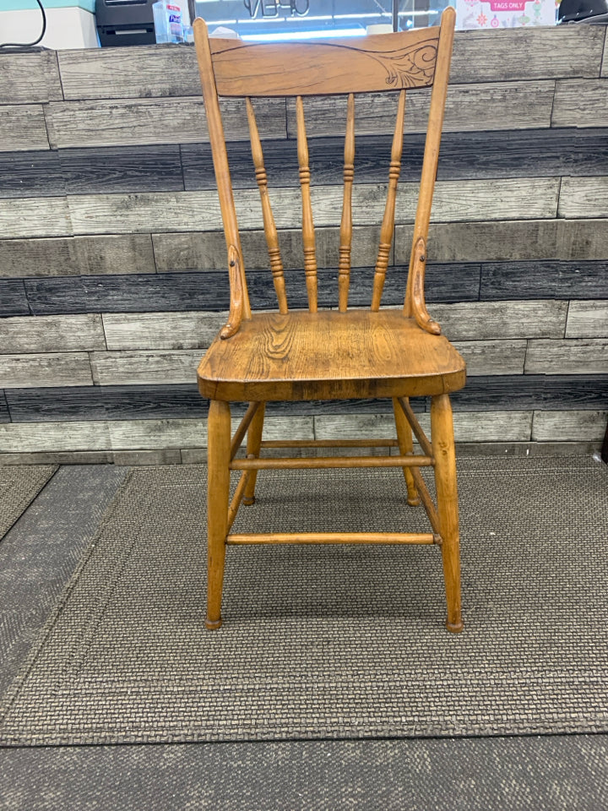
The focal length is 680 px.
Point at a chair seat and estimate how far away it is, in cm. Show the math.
Position in the image: (330, 358)
Endpoints: (201, 361), (462, 358)
Size in pixels = √((462 − 201)² + (361 − 358)²) = 261 px
Actual size ≈ 38.9 cm
Depth = focal length × actual size ÷ size in pixels = 680 × 38.9 ÷ 261 = 101.3 cm
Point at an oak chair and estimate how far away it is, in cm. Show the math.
Position in the image: (333, 333)
Endpoints: (325, 41), (333, 540)
Size in pixels = √((333 − 325)² + (540 − 41)²) = 499 px
Actual size ≈ 81.7 cm
Depth = focal length × actual size ÷ size in pixels = 680 × 81.7 ÷ 499 = 111.3 cm
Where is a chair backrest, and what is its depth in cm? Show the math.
Position in the image: (325, 78)
Endpoints: (312, 312), (335, 40)
Size in pixels = √((335 − 312)² + (312 − 40)²) = 273 px
Actual size ≈ 45.7 cm
Depth = focal length × actual size ÷ size in pixels = 680 × 45.7 ÷ 273 = 113.8 cm
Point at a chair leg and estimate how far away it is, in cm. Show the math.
Position in the image: (447, 504)
Endpoints: (439, 394), (456, 633)
Size in pixels = √((456 − 439)² + (633 − 394)²) = 240 px
Actual size ≈ 36.2 cm
Depth = focal length × actual size ÷ size in pixels = 680 × 36.2 ÷ 240 = 102.6 cm
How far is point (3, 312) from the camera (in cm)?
154.5
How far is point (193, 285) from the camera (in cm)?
147.7
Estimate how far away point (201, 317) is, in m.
1.504
